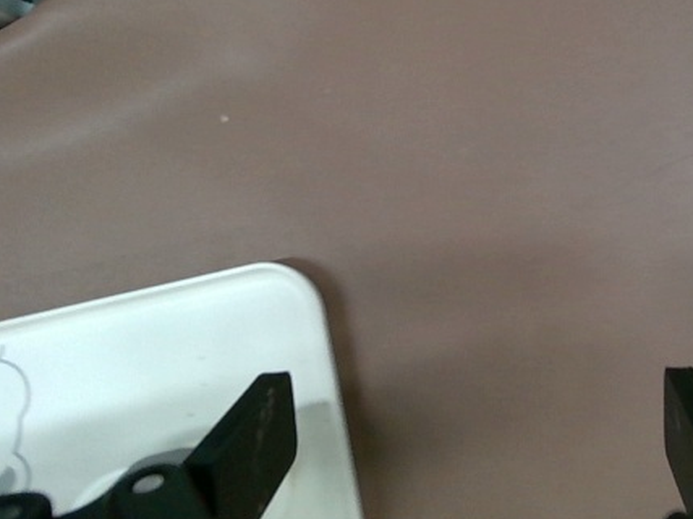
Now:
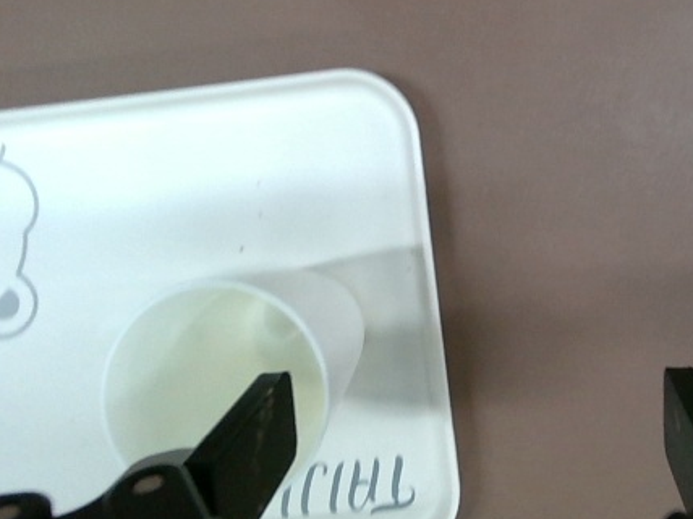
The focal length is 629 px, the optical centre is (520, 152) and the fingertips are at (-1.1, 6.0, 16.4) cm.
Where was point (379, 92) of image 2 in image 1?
[287, 277]
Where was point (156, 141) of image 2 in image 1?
[120, 332]
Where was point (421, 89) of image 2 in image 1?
[324, 267]
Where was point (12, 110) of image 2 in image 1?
[11, 318]
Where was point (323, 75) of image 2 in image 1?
[243, 268]
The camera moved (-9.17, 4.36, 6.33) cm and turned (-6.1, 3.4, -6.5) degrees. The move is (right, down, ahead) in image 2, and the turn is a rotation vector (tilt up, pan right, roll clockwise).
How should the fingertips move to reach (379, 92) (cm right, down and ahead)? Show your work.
Match in image 1: (287, 277)
Lens distortion: small
With the camera's turn undone = (287, 277) rotated by (6.1, -3.4, 6.5) degrees = (238, 181)
Disparity in x = 238 - 379 = -141 px
Pixels from centre = 238 - 520 = -282 px
Depth = (focal length * move right - pixels from centre * move ahead) / disparity = (629 * (-9.17) - (-282) * 6.33) / (-141) = (-5767.93 - (-1785.06)) / (-141) = -3982.87 / (-141) = 28.2 cm
Right of the camera = (x - centre x) * depth / focal length = (379 - 520) * 28.2 / 629 = -6.3 cm
Down from the camera = (y - centre y) * depth / focal length = (92 - 152) * 28.2 / 629 = -2.7 cm
Offset = (right, down, depth) - fingertips = (-6.3, -2.7, 28.2) - (-1.1, 6.0, 16.4) = (-5.2, -8.7, 11.8) cm
Between the fingers? no
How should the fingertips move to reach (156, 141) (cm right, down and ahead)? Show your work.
Match in image 1: (120, 332)
Lens distortion: small
With the camera's turn undone = (120, 332) rotated by (6.1, -3.4, 6.5) degrees = (60, 218)
Disparity in x = 60 - 156 = -96 px
Pixels from centre = 60 - 520 = -460 px
Depth = (focal length * move right - pixels from centre * move ahead) / disparity = (629 * (-9.17) - (-460) * 6.33) / (-96) = (-5767.93 - (-2911.8)) / (-96) = -2856.13 / (-96) = 29.8 cm
Right of the camera: about -17.4 cm
Down from the camera: about -0.5 cm
Offset = (right, down, depth) - fingertips = (-17.4, -0.5, 29.8) - (-1.1, 6.0, 16.4) = (-16.3, -6.5, 13.4) cm
Between the fingers? no
